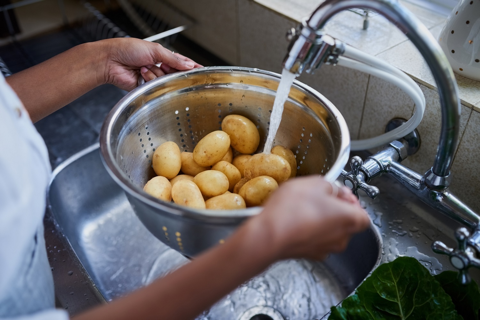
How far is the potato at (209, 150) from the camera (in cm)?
71.3
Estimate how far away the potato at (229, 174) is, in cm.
72.7
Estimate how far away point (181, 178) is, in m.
0.72
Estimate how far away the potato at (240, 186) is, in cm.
71.0
